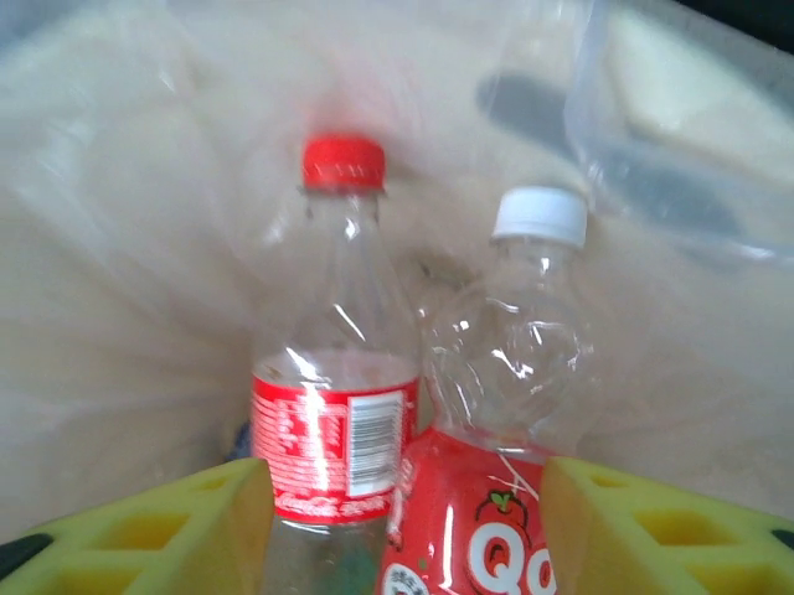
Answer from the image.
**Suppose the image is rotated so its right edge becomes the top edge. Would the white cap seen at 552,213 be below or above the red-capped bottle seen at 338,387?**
above

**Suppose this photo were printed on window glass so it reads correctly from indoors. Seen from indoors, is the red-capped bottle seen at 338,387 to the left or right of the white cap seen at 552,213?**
left

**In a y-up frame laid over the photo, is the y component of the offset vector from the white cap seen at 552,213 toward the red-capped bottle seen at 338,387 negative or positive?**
negative

